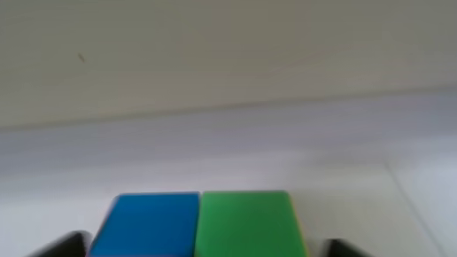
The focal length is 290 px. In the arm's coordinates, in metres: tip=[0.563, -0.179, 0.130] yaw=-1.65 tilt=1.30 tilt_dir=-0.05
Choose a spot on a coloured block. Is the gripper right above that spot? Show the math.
Coloured block: pixel (195, 245)
Where the gripper would land: (211, 238)
Offset right in the picture ~ -0.002 m
Offset up in the picture ~ -0.012 m
Picture right, in the arm's axes = (cos(yaw), sin(yaw)) = (cos(-1.65), sin(-1.65)) = (-0.079, -0.997)
Picture up, in the arm's axes = (-sin(yaw), cos(yaw)) = (0.997, -0.079)
Move = offset right * picture right + offset up * picture up = -0.002 * (-0.079, -0.997) + (-0.012) * (0.997, -0.079) = (-0.012, 0.003) m
Goal = tip + move = (0.563, -0.179) + (-0.012, 0.003) = (0.551, -0.176) m
Length of the move = sqrt((-0.012)**2 + 0.003**2) = 0.012 m
Lined up (within 0.02 m)? 0.012 < 0.02, so yes
